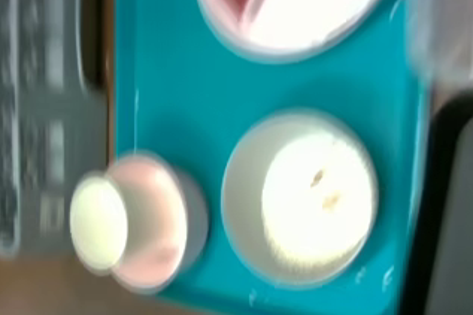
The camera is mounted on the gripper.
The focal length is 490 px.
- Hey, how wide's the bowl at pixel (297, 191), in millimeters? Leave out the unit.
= 117
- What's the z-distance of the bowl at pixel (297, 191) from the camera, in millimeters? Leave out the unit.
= 382
